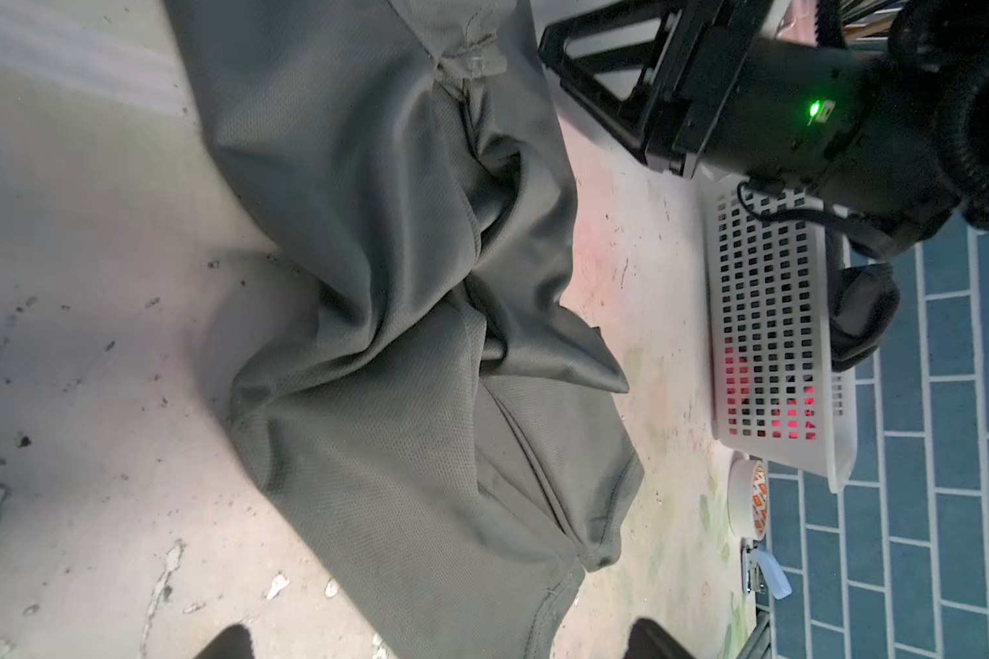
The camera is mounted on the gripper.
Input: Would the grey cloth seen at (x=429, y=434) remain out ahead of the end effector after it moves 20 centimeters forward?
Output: no
